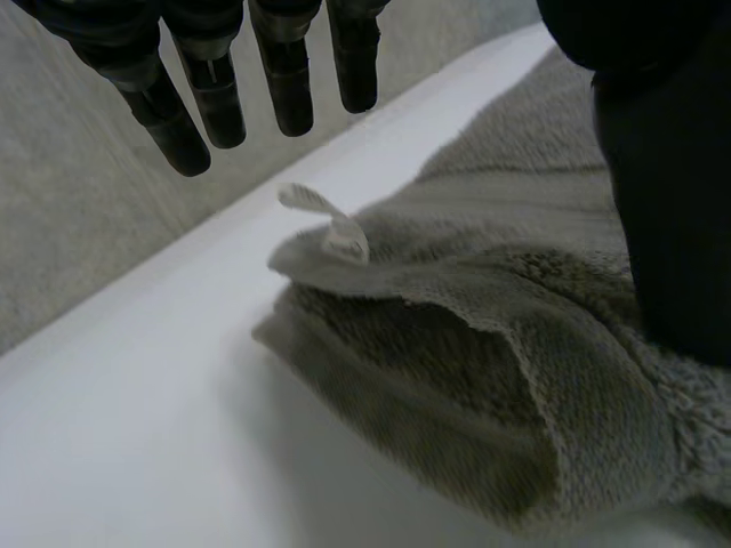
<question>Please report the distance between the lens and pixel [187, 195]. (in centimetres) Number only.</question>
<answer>60.0</answer>
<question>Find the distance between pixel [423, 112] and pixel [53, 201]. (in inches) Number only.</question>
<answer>18.2</answer>
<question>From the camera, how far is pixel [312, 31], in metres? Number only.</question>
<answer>0.665</answer>
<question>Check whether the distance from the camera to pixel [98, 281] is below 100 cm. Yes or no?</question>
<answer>yes</answer>
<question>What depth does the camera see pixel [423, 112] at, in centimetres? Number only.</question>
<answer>58.9</answer>
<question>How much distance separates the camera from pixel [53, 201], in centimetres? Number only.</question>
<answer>51.6</answer>
